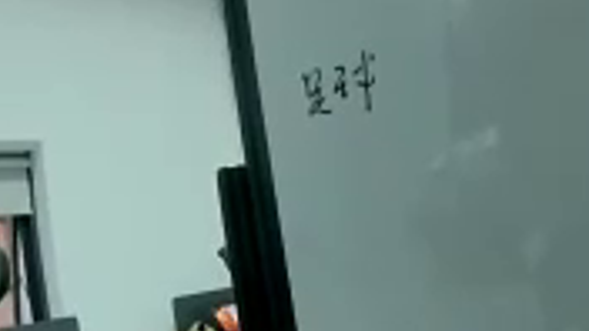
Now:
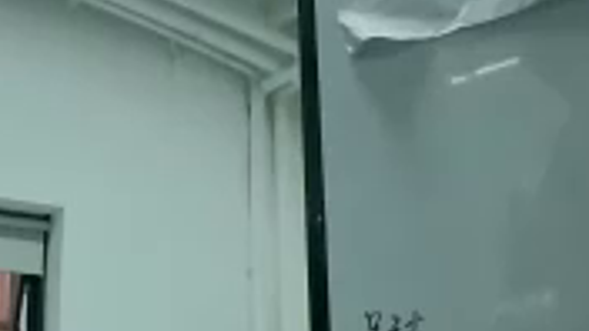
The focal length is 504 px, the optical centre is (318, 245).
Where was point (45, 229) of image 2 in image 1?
[27, 165]
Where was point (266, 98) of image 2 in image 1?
hidden
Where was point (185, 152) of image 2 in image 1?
[160, 66]
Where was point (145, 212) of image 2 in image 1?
[127, 133]
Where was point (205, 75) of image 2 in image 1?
out of view
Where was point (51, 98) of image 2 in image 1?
[11, 30]
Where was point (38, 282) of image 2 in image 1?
[29, 222]
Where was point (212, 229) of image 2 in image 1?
[199, 141]
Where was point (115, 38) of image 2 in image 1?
out of view
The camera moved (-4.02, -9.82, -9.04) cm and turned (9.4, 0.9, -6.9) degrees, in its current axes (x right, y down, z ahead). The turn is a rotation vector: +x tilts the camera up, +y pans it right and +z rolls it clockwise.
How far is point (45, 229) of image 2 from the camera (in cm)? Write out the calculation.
Match in image 1: (27, 165)
Lens distortion: too large to triangulate
Estimated depth ≈ 221.2 cm
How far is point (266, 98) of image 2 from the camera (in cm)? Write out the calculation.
Match in image 1: hidden, so can't triangulate
Estimated depth ≈ 303.9 cm
